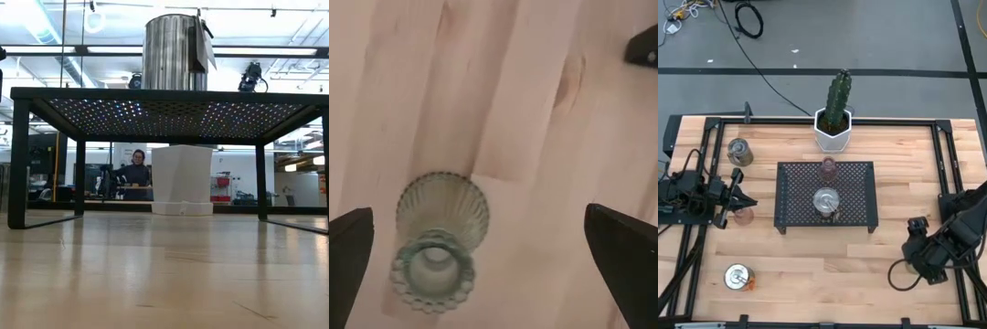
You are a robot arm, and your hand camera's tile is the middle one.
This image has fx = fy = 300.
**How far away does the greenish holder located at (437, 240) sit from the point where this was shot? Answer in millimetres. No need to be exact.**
Maybe 134 mm.

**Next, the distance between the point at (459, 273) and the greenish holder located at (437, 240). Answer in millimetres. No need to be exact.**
approx 20 mm

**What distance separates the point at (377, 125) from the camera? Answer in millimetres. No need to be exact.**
210 mm.

